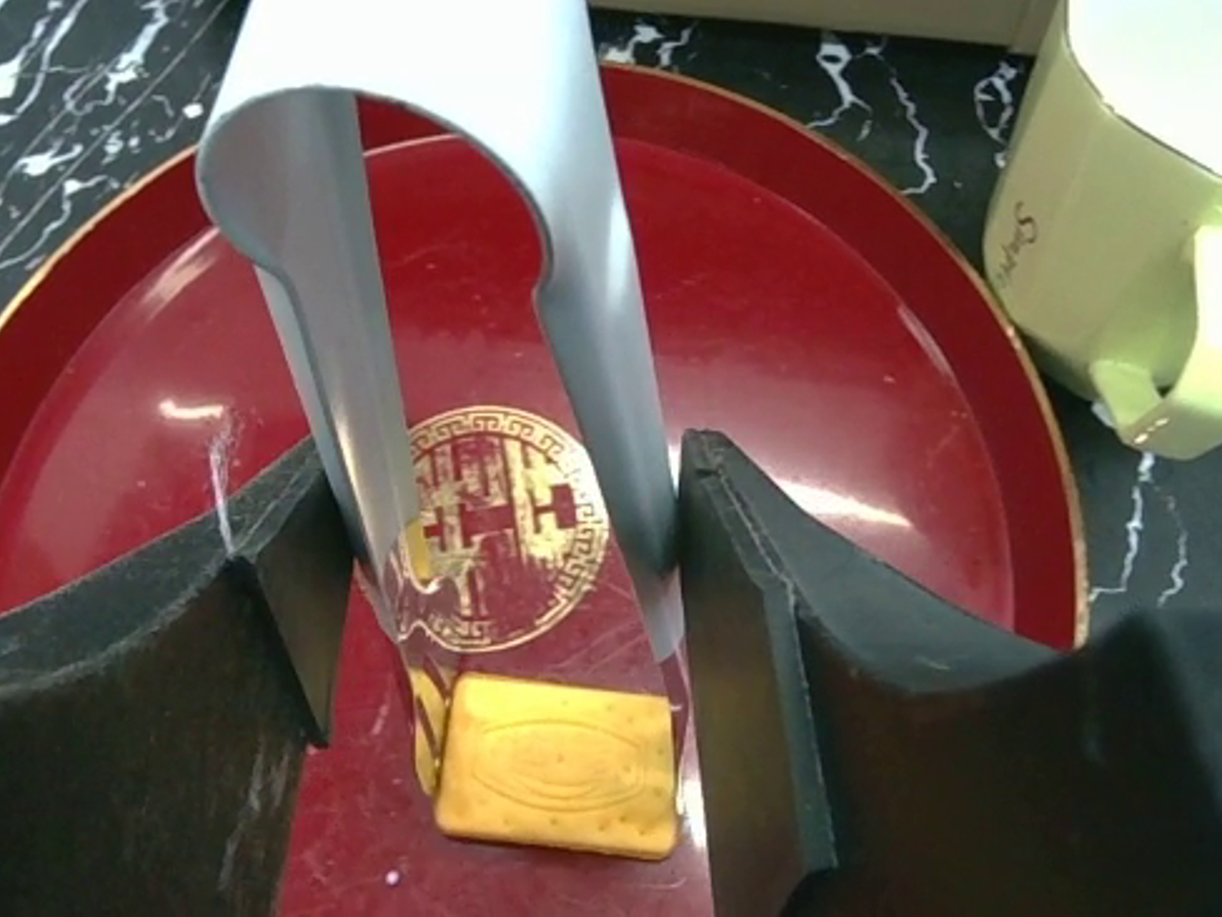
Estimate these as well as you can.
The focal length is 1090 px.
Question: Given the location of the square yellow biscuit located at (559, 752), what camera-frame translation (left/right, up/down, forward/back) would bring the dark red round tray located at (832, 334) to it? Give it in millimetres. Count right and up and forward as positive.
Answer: [-79, -97, -65]

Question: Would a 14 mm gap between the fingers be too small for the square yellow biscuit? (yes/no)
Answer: yes

